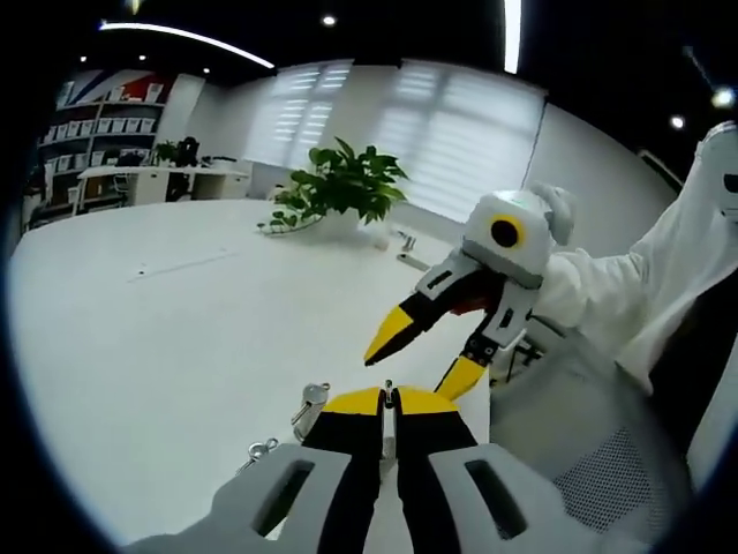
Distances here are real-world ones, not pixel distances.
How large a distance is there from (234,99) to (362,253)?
200.59 inches

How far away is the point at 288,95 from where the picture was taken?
8.797 feet

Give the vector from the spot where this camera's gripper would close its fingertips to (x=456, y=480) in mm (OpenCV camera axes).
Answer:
(15, -8, -71)

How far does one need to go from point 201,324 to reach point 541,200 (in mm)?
398

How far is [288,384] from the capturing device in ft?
0.774

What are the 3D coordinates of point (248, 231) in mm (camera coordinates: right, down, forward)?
(-412, -152, 646)

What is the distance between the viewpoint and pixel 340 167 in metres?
0.764

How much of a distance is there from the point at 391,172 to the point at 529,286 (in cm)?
73.7

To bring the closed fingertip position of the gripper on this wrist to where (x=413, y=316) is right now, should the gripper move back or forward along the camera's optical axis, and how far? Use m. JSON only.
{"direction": "forward", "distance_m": 0.064}

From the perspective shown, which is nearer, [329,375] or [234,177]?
[329,375]

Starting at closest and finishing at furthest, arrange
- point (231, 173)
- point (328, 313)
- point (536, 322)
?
point (328, 313) → point (536, 322) → point (231, 173)

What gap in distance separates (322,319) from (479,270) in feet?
0.867

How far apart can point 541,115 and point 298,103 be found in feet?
10.252

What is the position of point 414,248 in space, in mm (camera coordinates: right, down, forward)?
(139, -154, 1131)

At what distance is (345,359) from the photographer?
30.9 cm

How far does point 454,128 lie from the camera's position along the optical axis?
80.98 inches

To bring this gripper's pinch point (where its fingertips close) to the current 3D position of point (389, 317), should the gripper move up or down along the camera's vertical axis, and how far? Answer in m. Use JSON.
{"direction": "up", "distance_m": 0.031}

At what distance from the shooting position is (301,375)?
0.839ft

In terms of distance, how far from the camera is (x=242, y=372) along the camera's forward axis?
0.734ft

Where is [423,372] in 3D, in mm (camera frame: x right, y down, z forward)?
(56, 131, 335)

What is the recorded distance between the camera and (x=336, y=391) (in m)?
0.253

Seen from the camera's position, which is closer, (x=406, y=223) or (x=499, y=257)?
(x=499, y=257)

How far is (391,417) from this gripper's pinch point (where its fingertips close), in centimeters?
15.4

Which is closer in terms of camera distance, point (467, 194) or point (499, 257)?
point (499, 257)

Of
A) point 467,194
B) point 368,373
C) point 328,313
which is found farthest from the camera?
point 467,194

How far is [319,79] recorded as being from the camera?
8.081 feet

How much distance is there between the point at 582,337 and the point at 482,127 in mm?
2467
